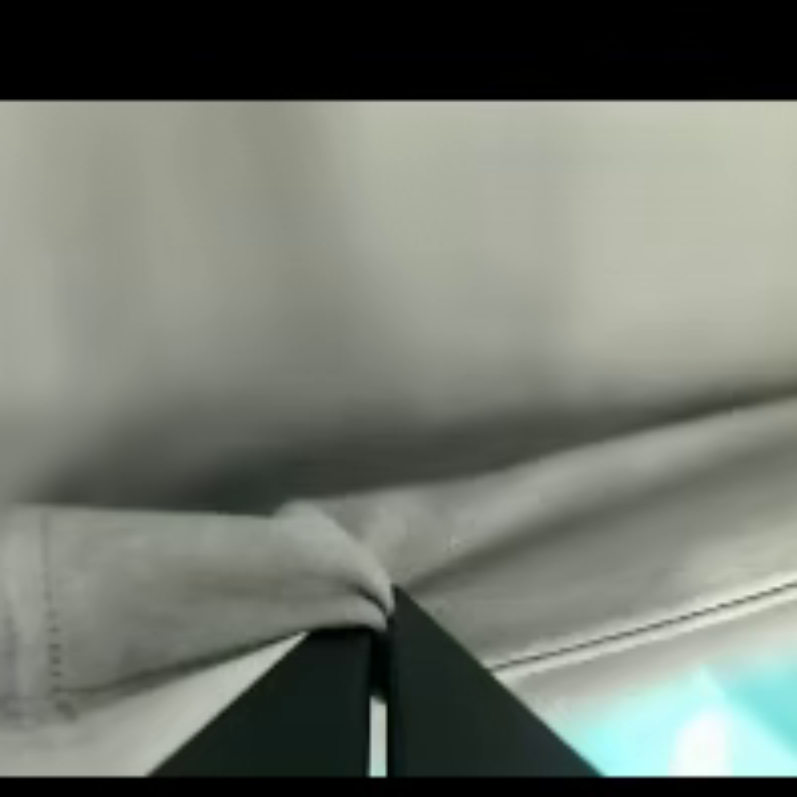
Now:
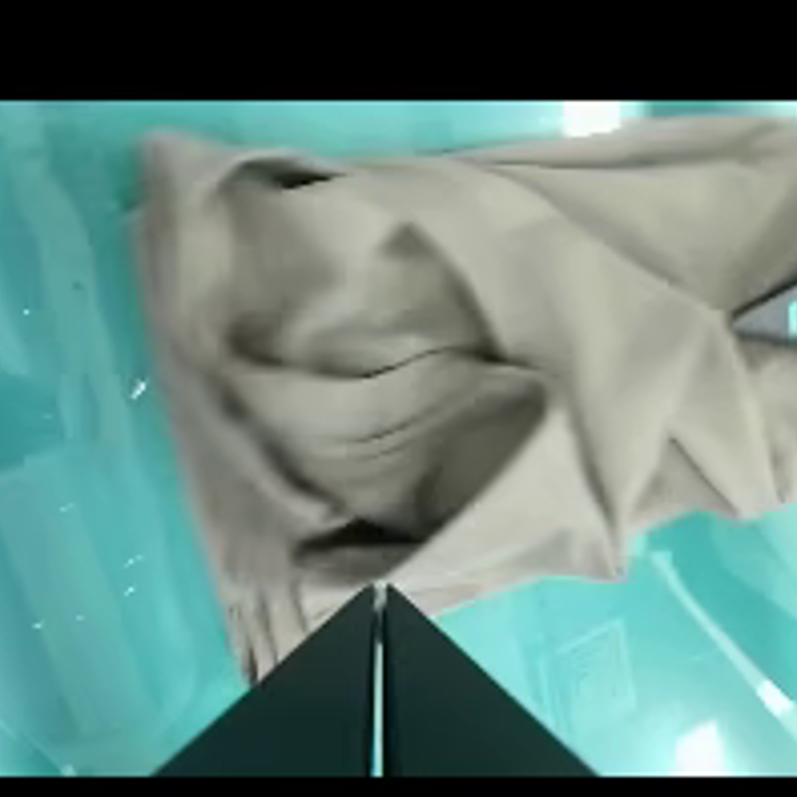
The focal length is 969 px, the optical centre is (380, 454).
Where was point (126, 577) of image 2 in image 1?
out of view
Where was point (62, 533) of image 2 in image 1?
out of view
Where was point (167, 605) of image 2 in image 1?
out of view
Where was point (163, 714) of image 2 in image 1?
out of view
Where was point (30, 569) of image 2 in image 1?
out of view
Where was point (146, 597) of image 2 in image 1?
out of view
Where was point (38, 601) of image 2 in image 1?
out of view
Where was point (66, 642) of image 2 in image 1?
out of view
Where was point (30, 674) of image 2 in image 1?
out of view
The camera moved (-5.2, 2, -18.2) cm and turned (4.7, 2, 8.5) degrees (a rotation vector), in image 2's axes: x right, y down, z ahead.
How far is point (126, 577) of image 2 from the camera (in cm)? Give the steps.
Same point in image 1: out of view, so can't triangulate
Depth: about 36.0 cm
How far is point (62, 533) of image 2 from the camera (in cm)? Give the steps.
Same point in image 1: out of view, so can't triangulate
Depth: about 34.7 cm
